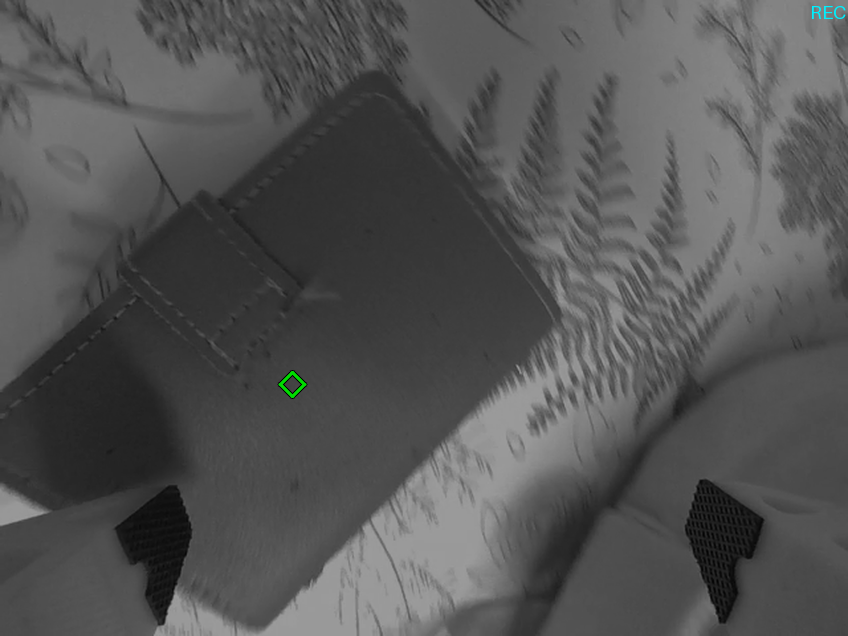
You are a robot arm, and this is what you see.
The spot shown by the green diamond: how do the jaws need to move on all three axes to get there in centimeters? left by 3.2 centimeters; up by 0.9 centimeters; forward by 2.6 centimeters
